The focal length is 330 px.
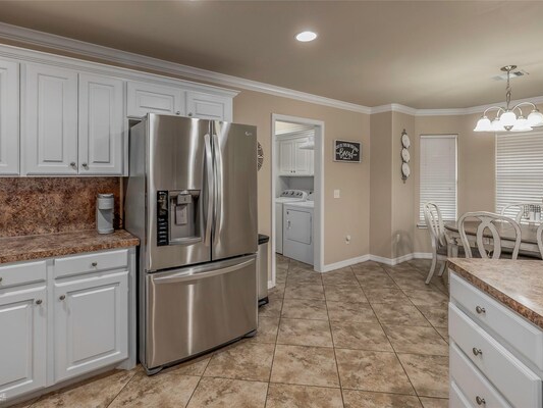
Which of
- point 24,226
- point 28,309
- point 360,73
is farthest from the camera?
point 360,73

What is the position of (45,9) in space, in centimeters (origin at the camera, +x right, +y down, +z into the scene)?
(-150, -128, 211)

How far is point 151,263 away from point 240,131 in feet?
4.01

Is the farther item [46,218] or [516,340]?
[46,218]

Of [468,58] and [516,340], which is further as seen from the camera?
[468,58]

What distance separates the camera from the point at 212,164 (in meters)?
2.45

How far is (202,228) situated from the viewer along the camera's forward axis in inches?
95.4

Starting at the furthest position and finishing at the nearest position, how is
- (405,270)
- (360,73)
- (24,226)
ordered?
(405,270) > (360,73) > (24,226)

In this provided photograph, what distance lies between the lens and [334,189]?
4799 millimetres

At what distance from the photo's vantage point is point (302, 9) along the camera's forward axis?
220cm

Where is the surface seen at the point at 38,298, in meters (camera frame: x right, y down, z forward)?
(-1.42, 0.57, 1.94)

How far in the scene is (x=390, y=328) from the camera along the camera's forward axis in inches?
119

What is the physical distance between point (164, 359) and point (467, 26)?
3.29 m

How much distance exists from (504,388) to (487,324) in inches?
8.8

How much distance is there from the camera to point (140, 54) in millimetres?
2882

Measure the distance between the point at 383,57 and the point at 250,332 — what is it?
2747 mm

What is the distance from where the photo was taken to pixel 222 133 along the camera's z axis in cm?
252

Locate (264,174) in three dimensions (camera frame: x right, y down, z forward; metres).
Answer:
(-0.09, -0.35, 3.90)

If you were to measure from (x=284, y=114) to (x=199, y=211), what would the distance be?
2.16 metres

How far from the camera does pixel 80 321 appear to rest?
2094 mm

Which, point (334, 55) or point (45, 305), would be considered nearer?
point (45, 305)

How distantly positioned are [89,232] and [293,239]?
11.0 feet

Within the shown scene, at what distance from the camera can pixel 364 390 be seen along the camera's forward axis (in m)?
2.15
